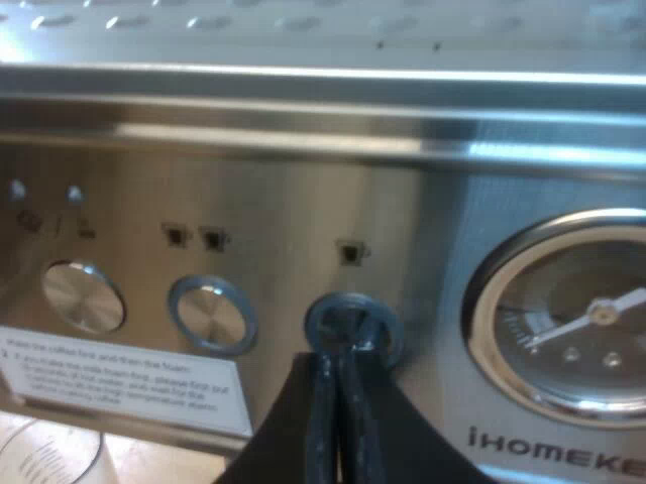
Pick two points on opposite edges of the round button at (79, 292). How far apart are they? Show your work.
Actual size ≈ 1.9 cm
Edge pixels: (52, 265), (115, 328)
Size in the image = √((115 - 52)² + (328 - 265)²) = 89 px
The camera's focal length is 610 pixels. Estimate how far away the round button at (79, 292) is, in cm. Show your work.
Distance = focal length × actual size / size in the image = 610 × 1.9 / 89 = 13.0 cm
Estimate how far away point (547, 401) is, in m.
0.116
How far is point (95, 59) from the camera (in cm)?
10.3
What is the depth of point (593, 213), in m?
0.093
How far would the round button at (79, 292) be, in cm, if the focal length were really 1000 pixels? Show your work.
Distance = focal length × actual size / size in the image = 1000 × 1.9 / 89 = 21.3 cm
